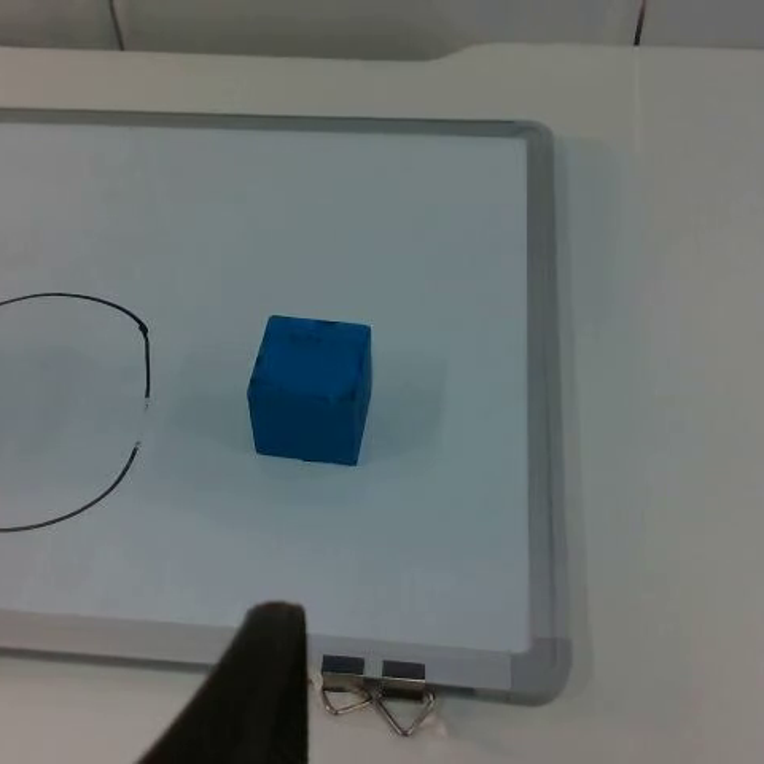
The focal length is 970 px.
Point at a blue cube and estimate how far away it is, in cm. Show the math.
Position in the image: (311, 381)
Endpoints: (302, 458), (317, 321)
Span in the image = sqrt((317 - 302)^2 + (458 - 321)^2) = 138 px
Real span ≈ 6.6 cm
Distance = focal length * real span / span in the image = 970 * 6.6 / 138 = 46.4 cm
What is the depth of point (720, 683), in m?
0.392
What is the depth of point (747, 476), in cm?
45.5
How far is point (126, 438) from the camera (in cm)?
48.1
